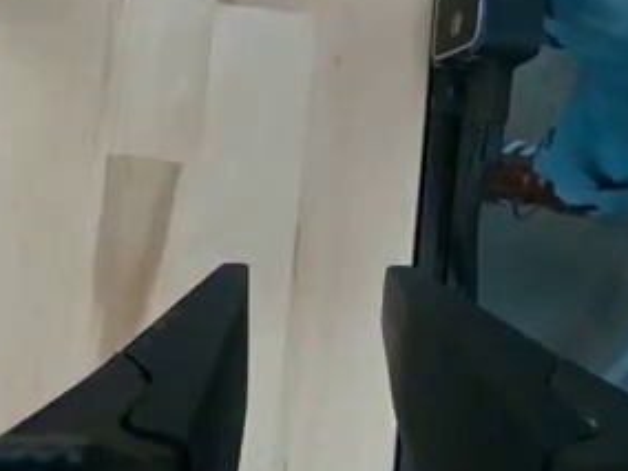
Prompt: How far does the surface at x=76, y=368 sit from the surface at x=312, y=162 in millimetres? Return JSON.
Response: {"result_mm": 131}

Prompt: Could you check if the surface at x=76, y=368 is closer to the camera than 200 mm? Return JSON.
Response: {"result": false}

Prompt: Depth reading at the surface at x=36, y=111 in millimetres? Return JSON.
Response: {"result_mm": 288}

Prompt: Is the camera closer to the surface at x=312, y=162 than to the surface at x=525, y=16? Return JSON.
Response: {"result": false}

Prompt: Depth of the surface at x=158, y=235 from the viewer in millimetres? Return JSON.
Response: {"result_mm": 298}

